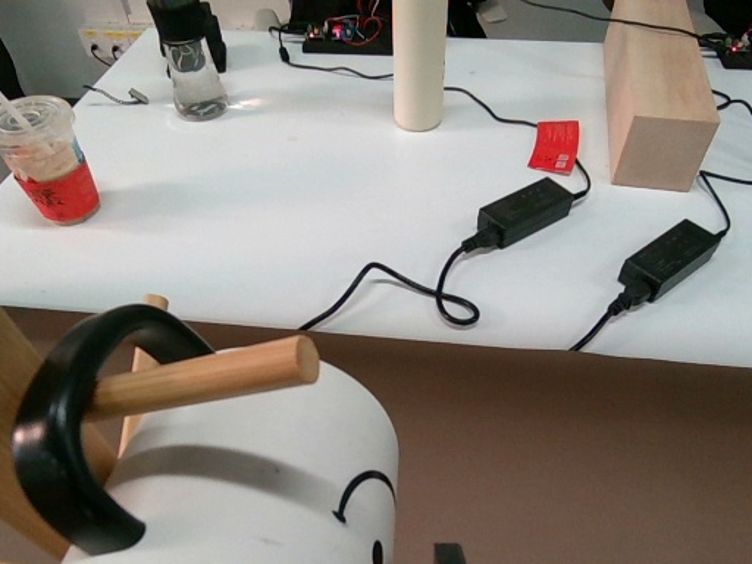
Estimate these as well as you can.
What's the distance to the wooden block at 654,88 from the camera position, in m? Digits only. 0.675
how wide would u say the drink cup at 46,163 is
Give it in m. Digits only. 0.081
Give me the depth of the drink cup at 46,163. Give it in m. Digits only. 0.617
